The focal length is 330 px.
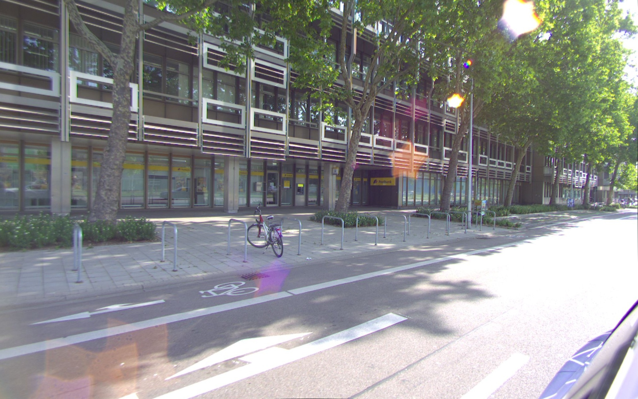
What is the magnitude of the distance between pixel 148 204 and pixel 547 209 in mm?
33713

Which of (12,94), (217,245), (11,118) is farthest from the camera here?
(12,94)

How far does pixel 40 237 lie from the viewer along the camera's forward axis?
7.58 metres

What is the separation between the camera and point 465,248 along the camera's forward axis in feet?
32.0

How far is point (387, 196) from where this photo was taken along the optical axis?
2815 centimetres

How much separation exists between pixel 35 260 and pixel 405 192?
26.9 metres

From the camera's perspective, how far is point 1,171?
14.2m

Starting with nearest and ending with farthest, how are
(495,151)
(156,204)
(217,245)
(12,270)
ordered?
(12,270) < (217,245) < (156,204) < (495,151)

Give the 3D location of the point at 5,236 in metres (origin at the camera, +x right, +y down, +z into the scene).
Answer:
(-7.00, 0.89, 7.47)

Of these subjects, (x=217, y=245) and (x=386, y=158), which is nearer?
(x=217, y=245)

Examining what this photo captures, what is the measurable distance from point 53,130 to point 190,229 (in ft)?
20.1

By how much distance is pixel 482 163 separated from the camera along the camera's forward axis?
35086mm

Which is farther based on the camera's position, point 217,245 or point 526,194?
point 526,194

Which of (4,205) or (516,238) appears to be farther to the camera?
(4,205)

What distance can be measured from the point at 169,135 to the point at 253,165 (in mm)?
8314

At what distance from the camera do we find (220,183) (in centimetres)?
2062

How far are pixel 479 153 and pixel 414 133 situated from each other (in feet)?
30.0

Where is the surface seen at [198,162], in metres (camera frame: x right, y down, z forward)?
(-6.99, -1.90, 19.86)

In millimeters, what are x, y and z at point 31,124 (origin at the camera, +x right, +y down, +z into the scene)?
(-10543, -2556, 12259)

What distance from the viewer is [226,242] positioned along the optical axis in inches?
366

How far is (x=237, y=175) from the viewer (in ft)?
59.7

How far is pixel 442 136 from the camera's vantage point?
32139 mm

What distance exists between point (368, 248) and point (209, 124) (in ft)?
35.4
